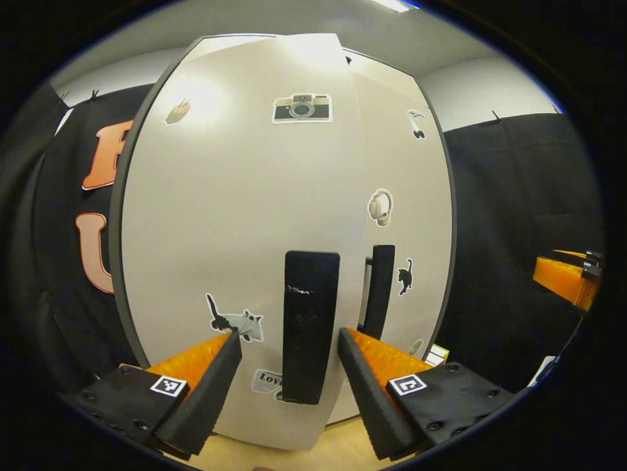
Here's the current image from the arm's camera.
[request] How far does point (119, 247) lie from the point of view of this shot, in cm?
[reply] 14.4 cm
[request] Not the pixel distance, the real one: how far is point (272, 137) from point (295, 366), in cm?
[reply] 22.8 cm
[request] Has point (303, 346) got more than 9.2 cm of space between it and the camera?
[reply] yes
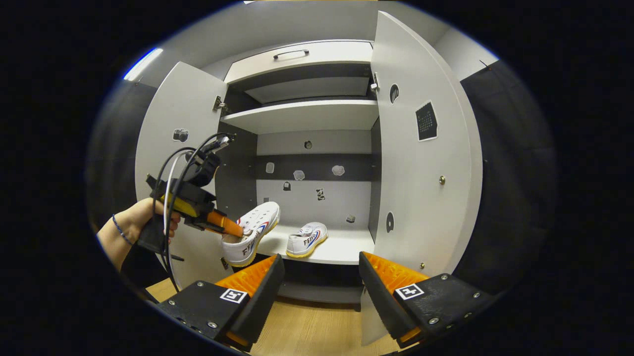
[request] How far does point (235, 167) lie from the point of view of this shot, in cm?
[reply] 53.5 cm
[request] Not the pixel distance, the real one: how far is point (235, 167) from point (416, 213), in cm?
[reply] 58.3 cm
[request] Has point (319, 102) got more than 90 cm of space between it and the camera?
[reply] no
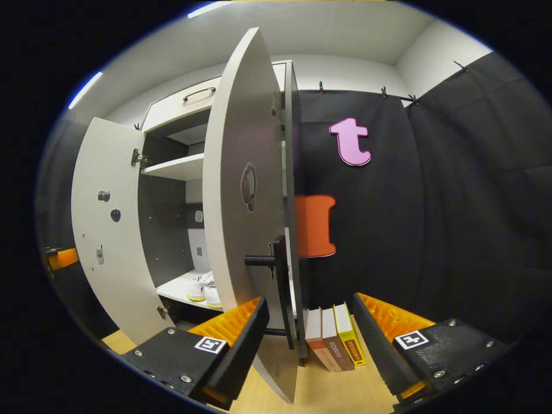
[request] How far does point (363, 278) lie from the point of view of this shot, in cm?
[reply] 70.9 cm
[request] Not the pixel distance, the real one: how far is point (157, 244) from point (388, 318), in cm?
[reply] 72.5 cm
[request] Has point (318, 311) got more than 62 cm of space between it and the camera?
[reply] no
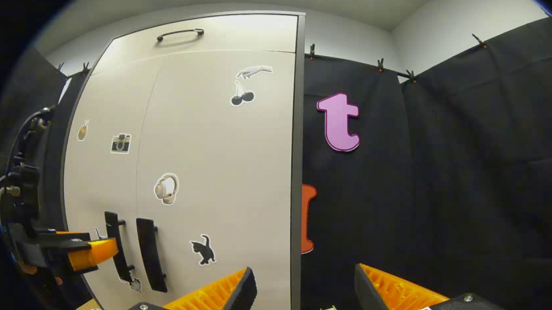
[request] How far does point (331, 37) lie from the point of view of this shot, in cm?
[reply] 140.9 cm
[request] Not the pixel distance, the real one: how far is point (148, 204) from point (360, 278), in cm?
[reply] 31.5 cm
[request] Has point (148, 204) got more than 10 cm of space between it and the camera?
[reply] yes
